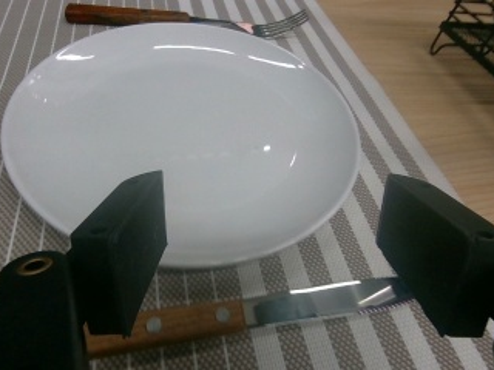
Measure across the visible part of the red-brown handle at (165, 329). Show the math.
Physical size ≈ 1.3 cm
Opposite edges: (161, 309), (168, 344)
Size in pixels = √((168 − 161)² + (344 − 309)²) = 36 px
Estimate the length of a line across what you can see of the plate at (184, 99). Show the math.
Physical size ≈ 19.1 cm
Opposite edges: (2, 145), (358, 145)
Size in pixels = 358 − 2 = 356 px
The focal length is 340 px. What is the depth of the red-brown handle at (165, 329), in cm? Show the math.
Distance from the camera = focal length × physical size ÷ size in pixels = 340 × 1.3 ÷ 36 = 12.3 cm
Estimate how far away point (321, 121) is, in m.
0.22
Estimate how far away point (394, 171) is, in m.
0.21
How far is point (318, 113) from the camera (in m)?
0.23
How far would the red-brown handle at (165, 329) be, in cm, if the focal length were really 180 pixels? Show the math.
Distance from the camera = focal length × physical size ÷ size in pixels = 180 × 1.3 ÷ 36 = 6.5 cm
